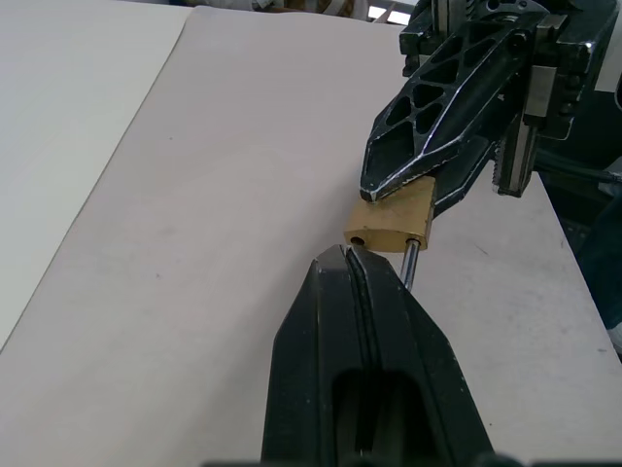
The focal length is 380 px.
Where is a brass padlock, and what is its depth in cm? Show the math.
Position in the image: (395, 223)
Edges: (351, 214), (431, 214)
Span in pixels = 431 - 351 = 80 px
Physical span ≈ 2.3 cm
Depth = focal length * physical span / span in pixels = 380 * 2.3 / 80 = 10.9 cm
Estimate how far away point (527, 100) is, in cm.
13.1
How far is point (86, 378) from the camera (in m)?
0.21
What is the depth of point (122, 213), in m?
0.29
